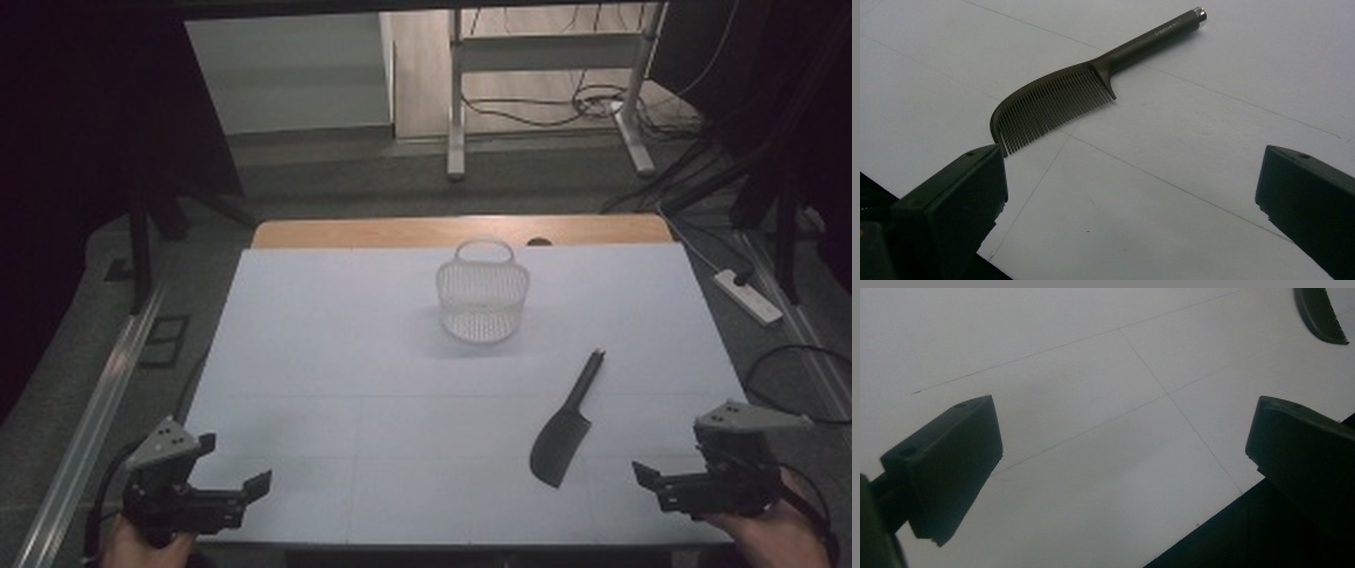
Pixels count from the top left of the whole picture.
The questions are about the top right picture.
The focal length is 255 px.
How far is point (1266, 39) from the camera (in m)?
0.24
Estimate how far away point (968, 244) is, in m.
0.07
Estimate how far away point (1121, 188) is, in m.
0.19
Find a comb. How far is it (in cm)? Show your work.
Location: (1059, 102)
Edge pixels: (1091, 60), (1112, 101)
Size in pixels = √((1112 - 1091)² + (101 - 60)²) = 46 px
Actual size ≈ 4.2 cm
Distance = focal length · actual size / size in pixels = 255 · 4.2 / 46 = 23.3 cm
